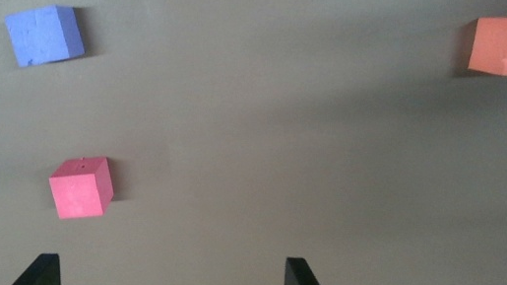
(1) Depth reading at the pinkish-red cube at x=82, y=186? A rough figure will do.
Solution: 485 mm
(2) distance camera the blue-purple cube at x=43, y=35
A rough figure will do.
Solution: 429 mm
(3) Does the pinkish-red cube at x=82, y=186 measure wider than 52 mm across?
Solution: yes
